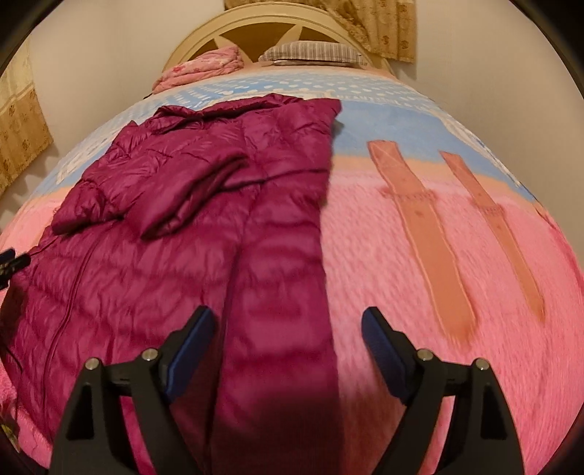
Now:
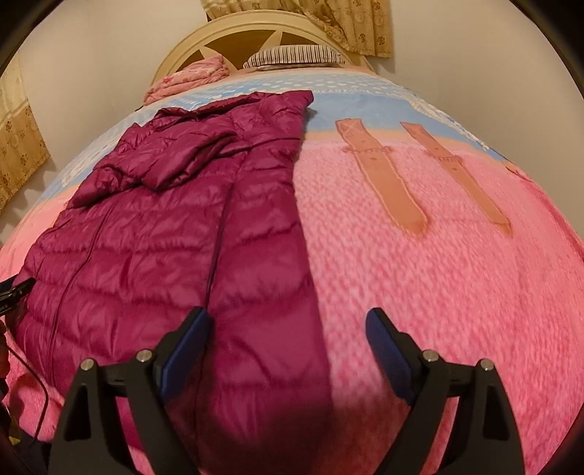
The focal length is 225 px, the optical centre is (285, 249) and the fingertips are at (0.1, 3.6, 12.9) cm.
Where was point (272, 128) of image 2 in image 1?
[293, 152]
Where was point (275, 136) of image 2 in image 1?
[298, 165]
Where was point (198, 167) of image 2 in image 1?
[193, 209]
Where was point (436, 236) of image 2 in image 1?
[480, 343]
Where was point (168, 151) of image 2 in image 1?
[157, 180]
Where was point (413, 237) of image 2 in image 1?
[457, 347]
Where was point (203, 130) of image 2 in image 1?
[203, 150]
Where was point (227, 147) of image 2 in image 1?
[235, 176]
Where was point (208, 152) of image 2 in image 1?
[208, 186]
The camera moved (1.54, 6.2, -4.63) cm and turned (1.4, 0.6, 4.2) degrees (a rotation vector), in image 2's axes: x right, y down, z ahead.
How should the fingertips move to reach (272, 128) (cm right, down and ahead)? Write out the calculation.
Same point in image 1: (293, 152)
Lens distortion: too large to triangulate
Depth ≈ 24.4 cm
Right of the camera ≈ -1.6 cm
Down from the camera ≈ -14.6 cm
Offset = (right, down, depth) - fingertips = (-1.6, -14.6, 24.4) - (0.1, 3.6, 12.9) = (-1.7, -18.2, 11.5) cm
Would closing now pinch that exact spot? no
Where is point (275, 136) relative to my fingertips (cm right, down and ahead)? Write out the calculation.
Same point in image 1: (298, 165)
Lens distortion: too large to triangulate
Depth ≈ 23.1 cm
Right of the camera ≈ -1.2 cm
Down from the camera ≈ -12.8 cm
Offset = (right, down, depth) - fingertips = (-1.2, -12.8, 23.1) - (0.1, 3.6, 12.9) = (-1.3, -16.4, 10.2) cm
Would closing now pinch that exact spot? no
